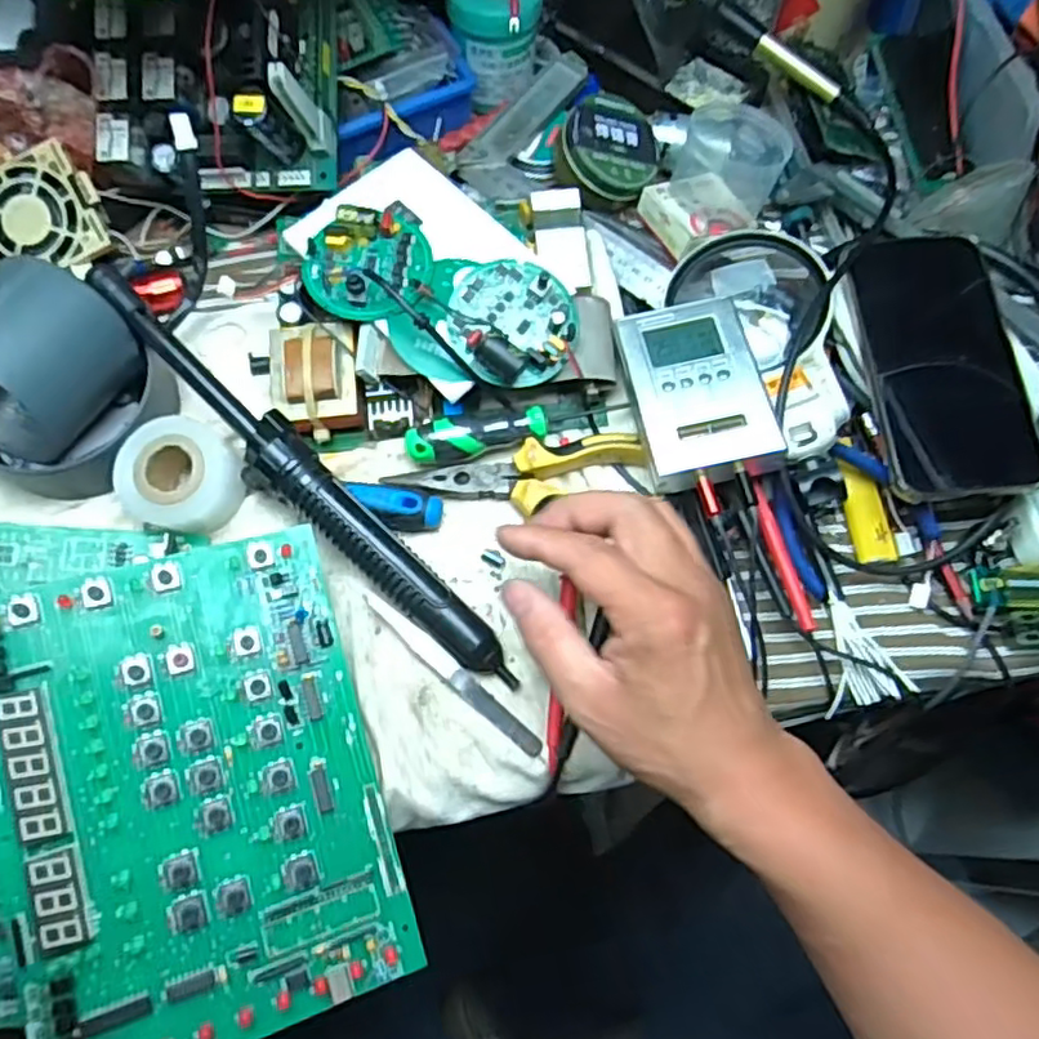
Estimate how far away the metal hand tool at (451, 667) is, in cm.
40.8
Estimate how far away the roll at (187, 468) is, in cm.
41.9
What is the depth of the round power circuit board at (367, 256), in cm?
43.8
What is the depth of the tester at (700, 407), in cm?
42.0
